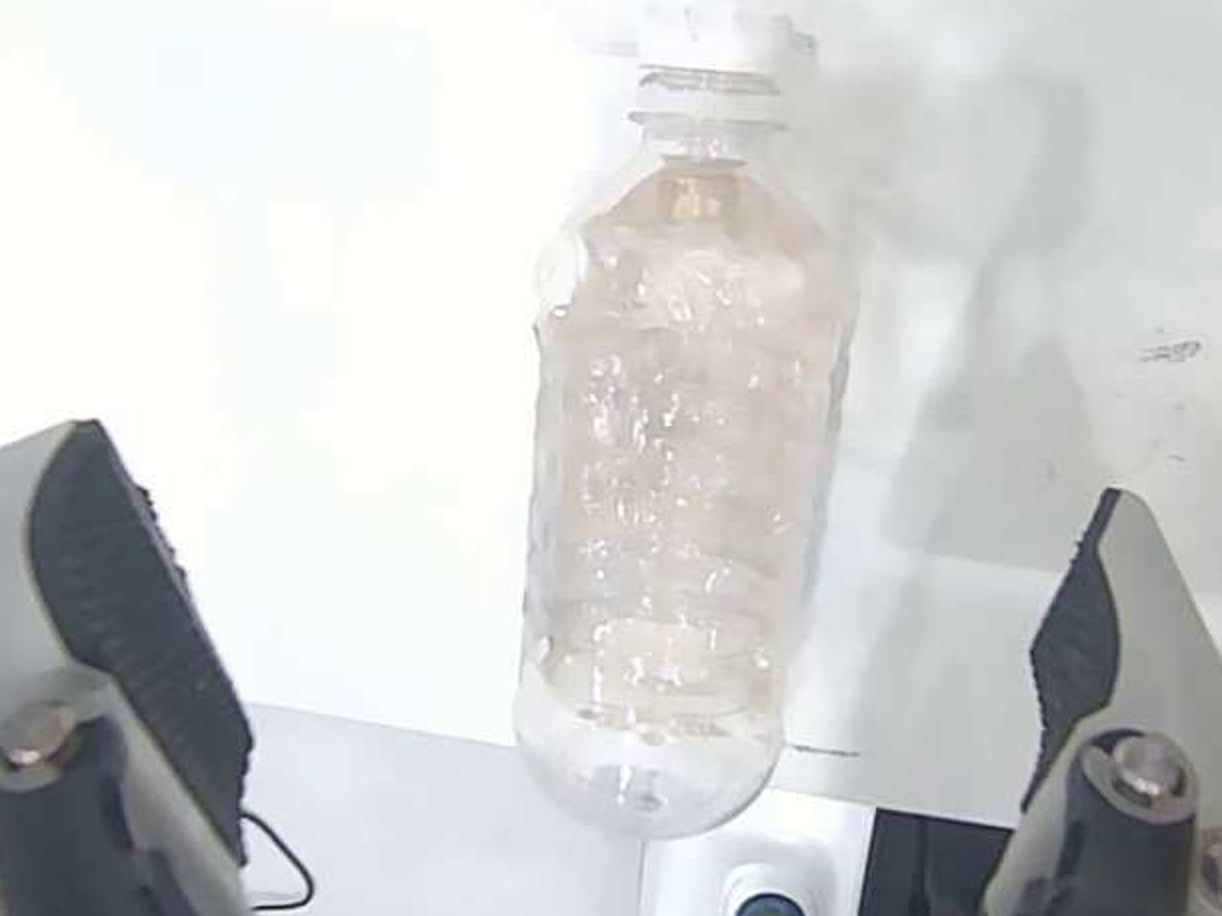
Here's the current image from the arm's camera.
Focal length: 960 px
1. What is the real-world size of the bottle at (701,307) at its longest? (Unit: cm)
17.7
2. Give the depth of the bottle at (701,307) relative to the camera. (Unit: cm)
18.8
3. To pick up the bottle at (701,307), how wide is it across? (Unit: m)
0.066
